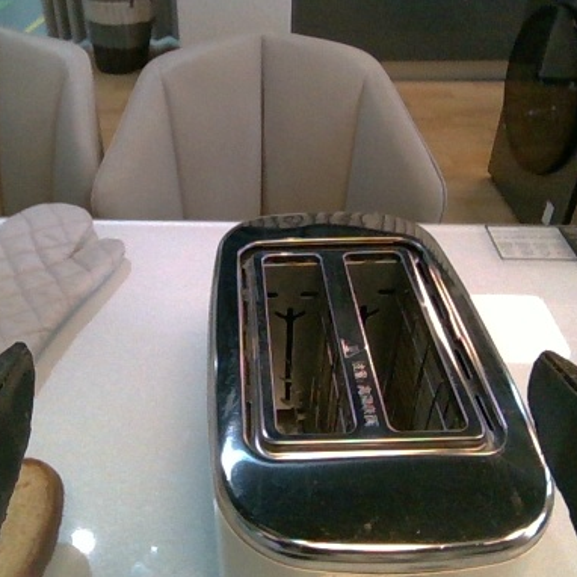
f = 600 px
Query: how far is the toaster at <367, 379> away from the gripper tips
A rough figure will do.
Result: 22 centimeters
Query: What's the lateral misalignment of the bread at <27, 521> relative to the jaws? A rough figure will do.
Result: left 14 centimeters
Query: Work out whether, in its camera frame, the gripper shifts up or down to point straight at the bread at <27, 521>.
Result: down
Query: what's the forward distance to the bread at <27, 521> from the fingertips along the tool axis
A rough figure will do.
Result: 16 centimeters
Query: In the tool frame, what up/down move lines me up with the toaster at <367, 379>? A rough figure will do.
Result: down 14 centimeters
